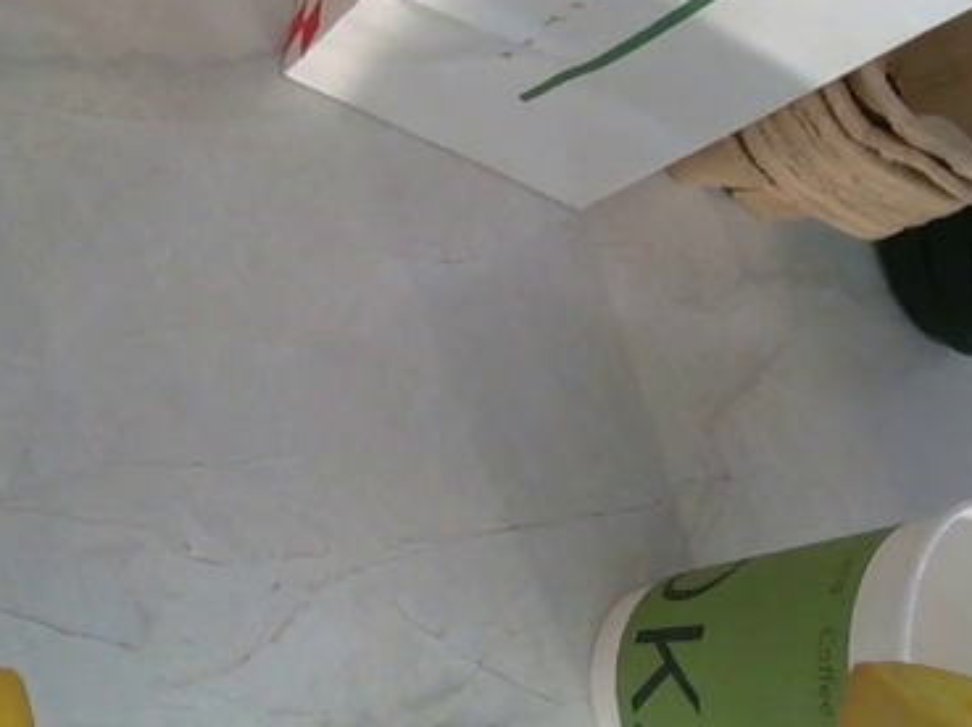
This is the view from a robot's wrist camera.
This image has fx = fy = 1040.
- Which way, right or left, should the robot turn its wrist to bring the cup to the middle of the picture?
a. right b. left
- a. right
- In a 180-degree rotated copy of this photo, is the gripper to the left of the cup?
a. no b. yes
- a. no
